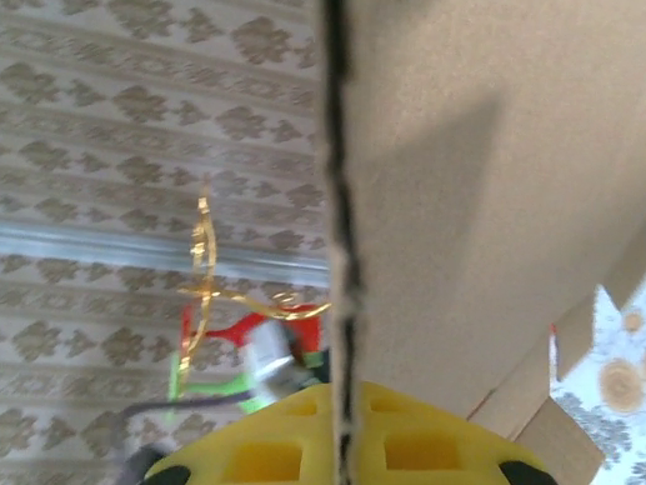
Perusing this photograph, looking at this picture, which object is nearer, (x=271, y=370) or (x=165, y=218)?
(x=271, y=370)

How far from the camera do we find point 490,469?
0.204 ft

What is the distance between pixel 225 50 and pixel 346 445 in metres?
0.59

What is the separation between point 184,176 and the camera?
78.7 cm

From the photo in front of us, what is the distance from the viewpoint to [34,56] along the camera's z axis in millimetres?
585

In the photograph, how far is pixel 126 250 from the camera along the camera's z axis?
93.0 cm

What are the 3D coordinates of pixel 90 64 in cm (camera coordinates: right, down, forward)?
(-28.6, -21.9, 59.6)

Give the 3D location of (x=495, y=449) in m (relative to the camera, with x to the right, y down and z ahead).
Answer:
(0.023, 0.028, 0.066)

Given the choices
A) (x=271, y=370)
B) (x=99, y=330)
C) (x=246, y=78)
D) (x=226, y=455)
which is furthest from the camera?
(x=99, y=330)

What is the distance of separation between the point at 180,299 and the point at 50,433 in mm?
290

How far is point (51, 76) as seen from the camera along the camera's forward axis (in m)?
0.61

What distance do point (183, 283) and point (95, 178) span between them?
0.26 metres

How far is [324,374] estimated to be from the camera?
1.112ft

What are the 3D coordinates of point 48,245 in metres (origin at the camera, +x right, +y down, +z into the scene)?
(-0.499, 0.005, 0.894)

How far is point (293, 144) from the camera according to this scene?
731 millimetres

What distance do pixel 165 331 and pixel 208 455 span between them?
0.88 m

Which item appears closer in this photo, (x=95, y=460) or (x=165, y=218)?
(x=95, y=460)

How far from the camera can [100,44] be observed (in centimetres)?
57.2

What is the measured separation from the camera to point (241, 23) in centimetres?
55.4

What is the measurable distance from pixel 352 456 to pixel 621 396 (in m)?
0.41

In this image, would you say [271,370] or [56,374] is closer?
[271,370]

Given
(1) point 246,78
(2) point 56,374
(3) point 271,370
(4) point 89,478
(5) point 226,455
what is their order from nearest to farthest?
1. (5) point 226,455
2. (3) point 271,370
3. (1) point 246,78
4. (4) point 89,478
5. (2) point 56,374

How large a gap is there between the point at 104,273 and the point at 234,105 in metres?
0.45
